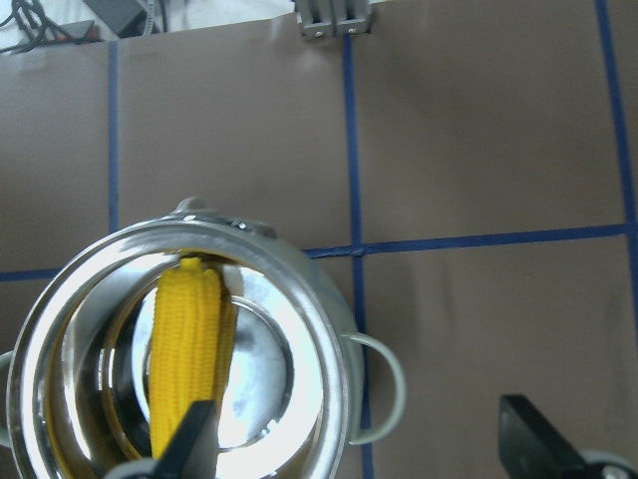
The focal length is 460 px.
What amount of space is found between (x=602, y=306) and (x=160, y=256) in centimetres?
38.4

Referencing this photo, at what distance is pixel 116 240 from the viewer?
0.339 metres

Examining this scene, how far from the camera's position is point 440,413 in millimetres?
419

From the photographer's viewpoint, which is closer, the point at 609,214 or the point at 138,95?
the point at 609,214

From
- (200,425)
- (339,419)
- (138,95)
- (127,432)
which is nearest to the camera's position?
(200,425)

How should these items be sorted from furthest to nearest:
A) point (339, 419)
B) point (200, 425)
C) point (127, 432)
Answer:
point (127, 432)
point (339, 419)
point (200, 425)

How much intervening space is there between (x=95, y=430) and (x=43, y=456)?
1.87 inches

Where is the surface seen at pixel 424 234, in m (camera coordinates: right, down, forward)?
(0.097, -0.007, 0.432)

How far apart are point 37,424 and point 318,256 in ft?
0.859

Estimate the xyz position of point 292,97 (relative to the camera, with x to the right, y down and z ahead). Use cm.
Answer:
(-2.7, -14.2, 45.7)

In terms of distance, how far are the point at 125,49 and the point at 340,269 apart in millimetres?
322

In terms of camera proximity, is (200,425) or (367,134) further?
(367,134)

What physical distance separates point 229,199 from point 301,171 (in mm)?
76

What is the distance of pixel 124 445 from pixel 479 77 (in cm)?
46.2

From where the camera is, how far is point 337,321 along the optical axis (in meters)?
0.342

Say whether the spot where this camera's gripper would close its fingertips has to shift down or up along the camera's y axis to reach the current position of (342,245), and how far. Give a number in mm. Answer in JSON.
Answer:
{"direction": "up", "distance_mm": 53}

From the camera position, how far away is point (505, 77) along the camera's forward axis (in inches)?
17.06

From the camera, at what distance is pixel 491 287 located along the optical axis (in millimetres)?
421

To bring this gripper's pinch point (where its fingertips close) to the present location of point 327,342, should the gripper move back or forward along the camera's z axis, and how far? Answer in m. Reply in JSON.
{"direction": "forward", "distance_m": 0.166}

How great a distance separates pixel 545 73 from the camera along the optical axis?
0.429 metres

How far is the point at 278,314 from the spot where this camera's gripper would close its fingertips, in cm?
24.0

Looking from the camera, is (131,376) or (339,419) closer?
(339,419)

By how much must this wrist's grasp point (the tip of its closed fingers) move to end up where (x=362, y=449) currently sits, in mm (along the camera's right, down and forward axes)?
(27, 134, 265)

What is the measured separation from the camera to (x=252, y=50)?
1.526 ft

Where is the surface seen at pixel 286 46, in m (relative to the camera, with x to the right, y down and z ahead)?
(-0.034, -0.194, 0.461)

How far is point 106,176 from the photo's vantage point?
18.69 inches

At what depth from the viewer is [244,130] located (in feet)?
1.510
